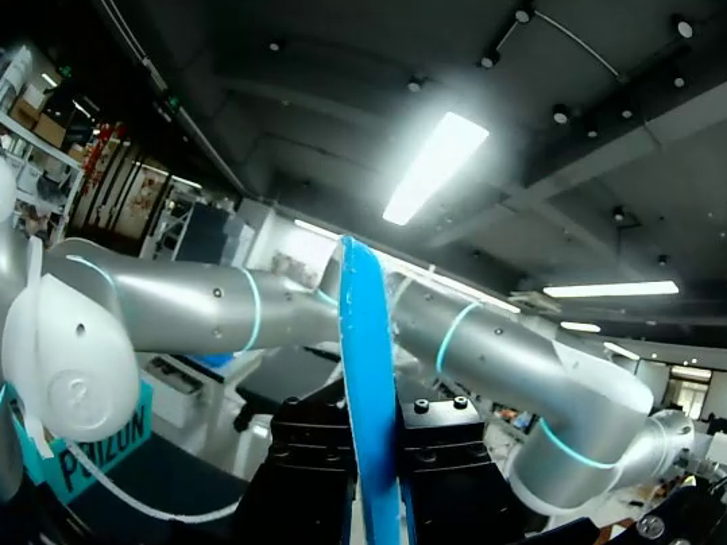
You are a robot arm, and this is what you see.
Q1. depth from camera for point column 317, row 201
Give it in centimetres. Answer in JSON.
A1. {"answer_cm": 479.1}

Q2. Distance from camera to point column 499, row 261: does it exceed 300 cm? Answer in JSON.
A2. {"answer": true}

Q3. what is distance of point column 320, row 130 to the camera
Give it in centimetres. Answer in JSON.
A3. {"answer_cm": 301.4}

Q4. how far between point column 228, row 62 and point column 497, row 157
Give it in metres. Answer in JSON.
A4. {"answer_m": 2.981}

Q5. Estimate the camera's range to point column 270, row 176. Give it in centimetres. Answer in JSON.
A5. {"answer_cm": 462.9}

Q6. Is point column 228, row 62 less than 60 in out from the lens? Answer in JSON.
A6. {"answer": false}

